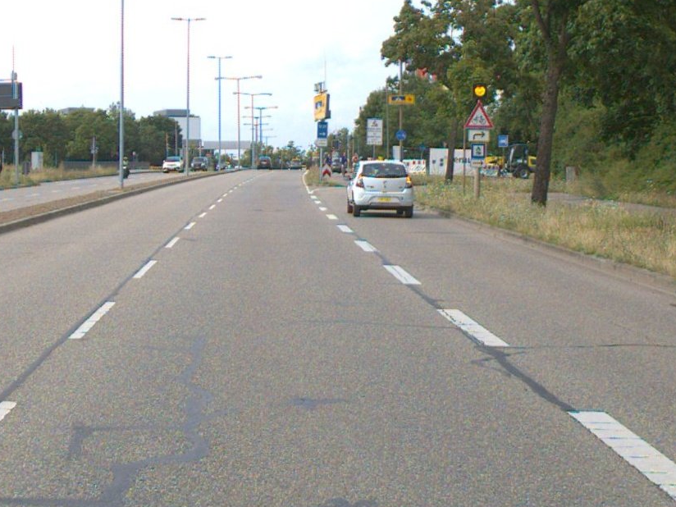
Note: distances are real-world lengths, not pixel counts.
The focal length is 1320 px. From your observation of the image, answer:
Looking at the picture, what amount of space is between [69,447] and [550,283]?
11502 mm

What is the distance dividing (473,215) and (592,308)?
63.4 ft

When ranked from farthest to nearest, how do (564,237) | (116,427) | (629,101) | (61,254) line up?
(629,101) > (564,237) > (61,254) > (116,427)

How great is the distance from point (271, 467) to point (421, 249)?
1701 cm

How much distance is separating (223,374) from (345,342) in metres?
2.00

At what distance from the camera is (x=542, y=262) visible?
69.4 ft

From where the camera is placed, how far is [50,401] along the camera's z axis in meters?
8.62

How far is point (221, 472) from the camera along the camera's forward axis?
683cm

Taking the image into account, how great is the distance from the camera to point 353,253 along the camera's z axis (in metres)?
22.4

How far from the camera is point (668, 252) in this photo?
1951 centimetres

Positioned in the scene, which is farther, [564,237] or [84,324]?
[564,237]

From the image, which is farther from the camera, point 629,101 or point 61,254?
point 629,101

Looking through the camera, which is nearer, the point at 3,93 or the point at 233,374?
the point at 233,374

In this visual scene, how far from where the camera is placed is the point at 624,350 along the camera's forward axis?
448 inches

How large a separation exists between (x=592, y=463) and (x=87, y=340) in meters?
5.53

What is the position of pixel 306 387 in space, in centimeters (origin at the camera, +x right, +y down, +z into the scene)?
(-22, 89, 934)

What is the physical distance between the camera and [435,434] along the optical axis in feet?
25.6

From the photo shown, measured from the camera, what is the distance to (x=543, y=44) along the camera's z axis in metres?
35.9

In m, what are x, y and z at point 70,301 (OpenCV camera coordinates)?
(-2.95, 0.50, 14.52)

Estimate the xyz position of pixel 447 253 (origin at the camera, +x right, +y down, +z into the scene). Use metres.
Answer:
(1.87, 0.00, 22.92)

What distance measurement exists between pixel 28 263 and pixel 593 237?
9.61 metres

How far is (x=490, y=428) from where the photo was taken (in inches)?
315

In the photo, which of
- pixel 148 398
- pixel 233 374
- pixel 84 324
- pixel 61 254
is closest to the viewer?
pixel 148 398
